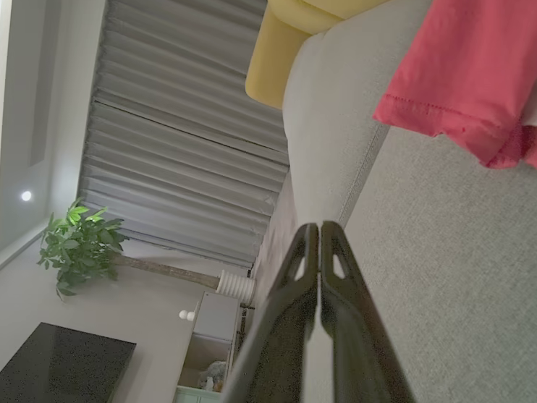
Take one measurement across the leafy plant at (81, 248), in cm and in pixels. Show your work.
True span ~ 70.6 cm
Endpoints: (52, 266), (121, 224)
Span in the image = sqrt((121 - 52)**2 + (266 - 224)**2) = 81 px
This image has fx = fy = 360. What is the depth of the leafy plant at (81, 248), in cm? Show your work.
Depth = focal length * true span / span in the image = 360 * 70.6 / 81 = 313.8 cm
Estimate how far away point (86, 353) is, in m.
2.510
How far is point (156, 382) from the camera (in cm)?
259.8
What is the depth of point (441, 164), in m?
0.250
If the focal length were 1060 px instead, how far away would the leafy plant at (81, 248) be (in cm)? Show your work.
Depth = focal length * true span / span in the image = 1060 * 70.6 / 81 = 923.9 cm
